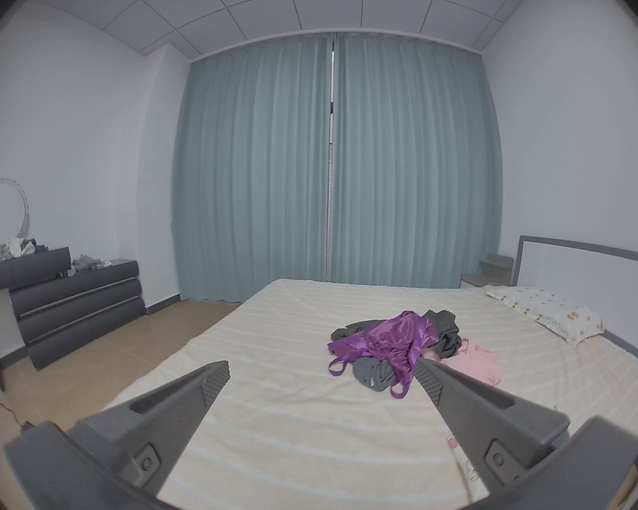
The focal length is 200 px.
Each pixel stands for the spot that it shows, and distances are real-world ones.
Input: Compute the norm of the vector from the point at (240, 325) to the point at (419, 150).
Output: 6.0 feet
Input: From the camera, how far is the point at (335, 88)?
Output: 4.8 feet
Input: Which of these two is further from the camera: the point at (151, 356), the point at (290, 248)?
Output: the point at (290, 248)
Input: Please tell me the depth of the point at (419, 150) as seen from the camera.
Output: 4.8 feet
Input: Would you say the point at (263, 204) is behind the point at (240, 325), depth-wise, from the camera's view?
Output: yes
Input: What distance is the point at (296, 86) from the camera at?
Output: 4.9 feet
